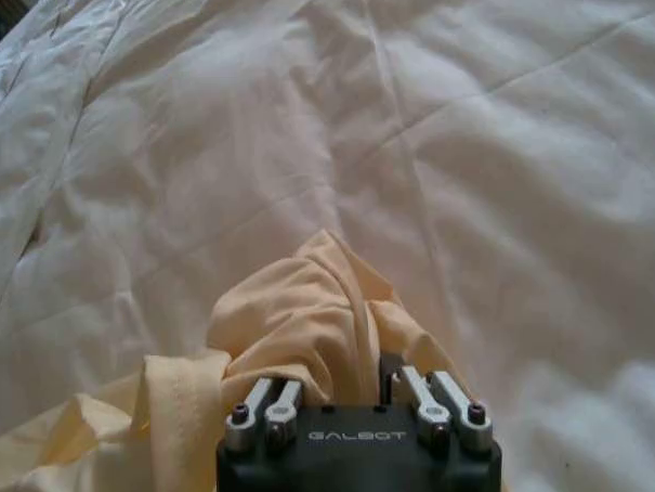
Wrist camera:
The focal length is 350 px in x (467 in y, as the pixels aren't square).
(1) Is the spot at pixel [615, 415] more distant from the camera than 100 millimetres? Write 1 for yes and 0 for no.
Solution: 1
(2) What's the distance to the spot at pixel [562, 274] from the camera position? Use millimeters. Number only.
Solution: 252
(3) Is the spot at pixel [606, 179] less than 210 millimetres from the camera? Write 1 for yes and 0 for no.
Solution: 0
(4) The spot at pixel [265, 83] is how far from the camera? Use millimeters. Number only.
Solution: 497
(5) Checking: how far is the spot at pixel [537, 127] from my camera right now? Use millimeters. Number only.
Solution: 302
